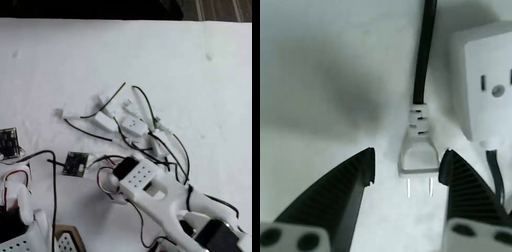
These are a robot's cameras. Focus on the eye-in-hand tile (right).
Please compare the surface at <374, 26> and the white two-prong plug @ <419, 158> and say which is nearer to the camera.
The surface at <374, 26>.
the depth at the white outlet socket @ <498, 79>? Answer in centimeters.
10.4 cm.
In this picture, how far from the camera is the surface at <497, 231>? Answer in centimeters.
7.5 cm.
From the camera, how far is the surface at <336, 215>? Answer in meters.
0.086 m.
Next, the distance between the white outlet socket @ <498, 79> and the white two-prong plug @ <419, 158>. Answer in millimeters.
57 mm.
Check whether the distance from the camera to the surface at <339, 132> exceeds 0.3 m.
No.
